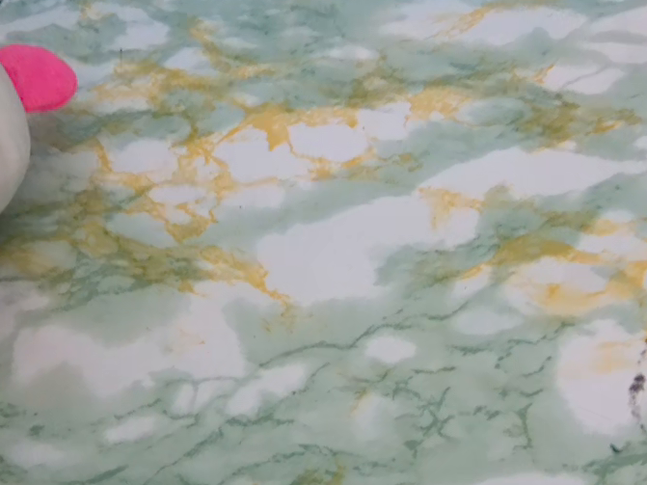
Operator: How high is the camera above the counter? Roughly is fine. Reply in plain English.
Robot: The camera is at 19 centimetres.
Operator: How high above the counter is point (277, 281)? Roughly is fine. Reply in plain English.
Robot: Its height is 0 centimetres.
